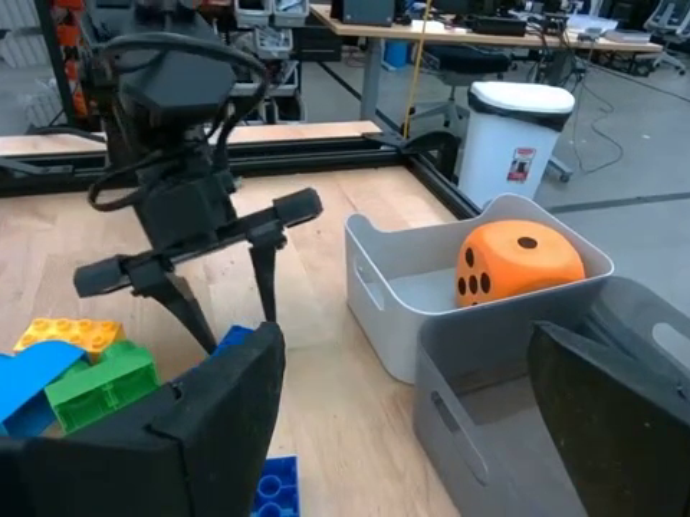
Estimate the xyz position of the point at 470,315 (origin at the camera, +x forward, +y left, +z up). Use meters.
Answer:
(0.308, -0.084, -0.038)

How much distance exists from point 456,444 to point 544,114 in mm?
1919

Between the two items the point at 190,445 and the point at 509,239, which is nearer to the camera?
the point at 190,445

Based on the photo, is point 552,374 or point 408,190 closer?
point 552,374

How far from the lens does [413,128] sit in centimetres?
313.2

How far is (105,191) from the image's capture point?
21.92 inches

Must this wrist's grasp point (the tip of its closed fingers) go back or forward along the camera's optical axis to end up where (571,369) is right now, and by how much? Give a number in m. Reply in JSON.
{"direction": "back", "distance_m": 0.024}

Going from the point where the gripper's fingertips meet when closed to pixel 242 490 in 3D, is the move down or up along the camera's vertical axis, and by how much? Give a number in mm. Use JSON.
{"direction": "down", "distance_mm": 21}

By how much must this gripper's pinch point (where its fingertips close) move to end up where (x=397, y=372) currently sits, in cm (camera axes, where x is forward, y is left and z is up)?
(24.3, -2.6, -6.7)

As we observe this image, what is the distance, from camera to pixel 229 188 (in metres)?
0.313

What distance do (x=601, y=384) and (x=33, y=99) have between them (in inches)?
118.73

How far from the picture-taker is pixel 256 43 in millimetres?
2004

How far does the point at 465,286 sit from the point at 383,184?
26.4cm

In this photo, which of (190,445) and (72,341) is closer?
(190,445)

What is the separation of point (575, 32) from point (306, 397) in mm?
2676

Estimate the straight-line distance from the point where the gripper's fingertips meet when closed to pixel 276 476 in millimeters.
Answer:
201

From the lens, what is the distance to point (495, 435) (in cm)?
32.3

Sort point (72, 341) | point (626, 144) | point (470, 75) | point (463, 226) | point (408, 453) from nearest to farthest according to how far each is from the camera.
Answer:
point (408, 453) → point (72, 341) → point (463, 226) → point (470, 75) → point (626, 144)

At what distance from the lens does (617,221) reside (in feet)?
7.830

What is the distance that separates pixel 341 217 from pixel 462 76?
270.1cm

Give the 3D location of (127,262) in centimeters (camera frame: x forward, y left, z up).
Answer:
(33.5, 15.4, -0.3)

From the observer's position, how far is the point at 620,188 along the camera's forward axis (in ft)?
8.919

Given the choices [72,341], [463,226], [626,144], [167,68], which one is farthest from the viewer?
[626,144]

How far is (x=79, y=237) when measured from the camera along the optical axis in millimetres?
479

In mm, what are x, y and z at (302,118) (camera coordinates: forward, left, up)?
(2286, 205, 683)

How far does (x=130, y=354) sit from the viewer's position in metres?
0.324

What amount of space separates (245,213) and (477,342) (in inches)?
12.54
